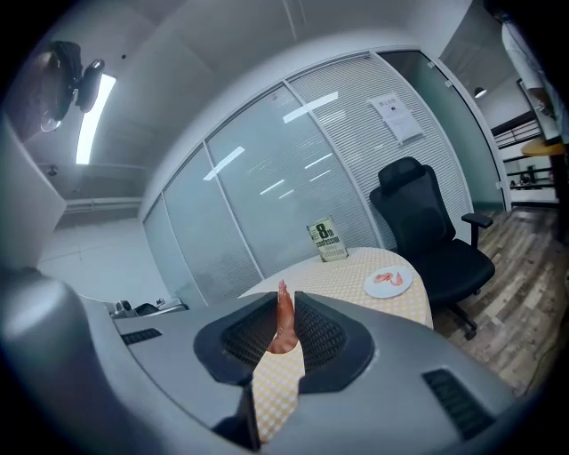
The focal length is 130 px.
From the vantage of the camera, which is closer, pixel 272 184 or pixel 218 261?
pixel 272 184

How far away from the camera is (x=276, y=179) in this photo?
3.608 ft

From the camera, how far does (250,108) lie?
1.07m

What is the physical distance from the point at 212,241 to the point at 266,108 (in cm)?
146.8

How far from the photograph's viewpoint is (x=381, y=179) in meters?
0.76

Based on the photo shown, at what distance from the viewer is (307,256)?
1112 mm

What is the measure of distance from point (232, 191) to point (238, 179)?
0.14 m

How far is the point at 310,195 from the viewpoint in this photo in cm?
104.2

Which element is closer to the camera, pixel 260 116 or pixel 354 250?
pixel 354 250

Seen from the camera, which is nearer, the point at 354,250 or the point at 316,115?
the point at 354,250

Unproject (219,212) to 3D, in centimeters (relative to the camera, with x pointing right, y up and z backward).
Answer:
(-67.7, 15.8, -129.6)

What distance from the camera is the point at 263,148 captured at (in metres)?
1.09

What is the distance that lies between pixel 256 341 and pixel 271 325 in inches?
0.80

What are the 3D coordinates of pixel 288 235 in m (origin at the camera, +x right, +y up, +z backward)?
(0.029, -0.058, -1.134)

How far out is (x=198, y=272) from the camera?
1.51 metres

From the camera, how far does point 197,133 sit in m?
1.26

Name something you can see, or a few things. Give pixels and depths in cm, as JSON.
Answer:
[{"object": "orange shrimp", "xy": [283, 323], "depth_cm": 9.8}]

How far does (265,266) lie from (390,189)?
1196mm
